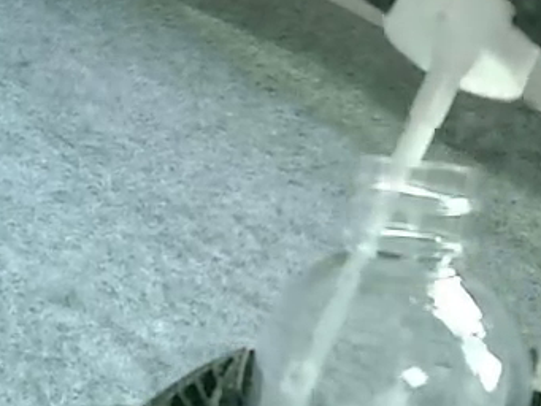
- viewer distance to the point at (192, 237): 32.7 cm
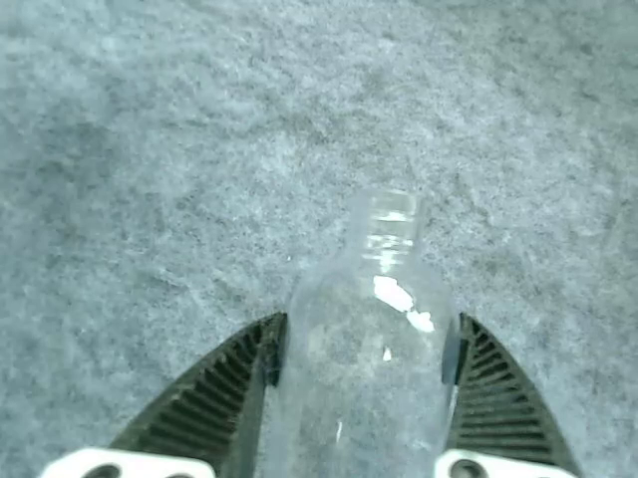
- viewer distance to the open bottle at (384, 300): 11.9 cm
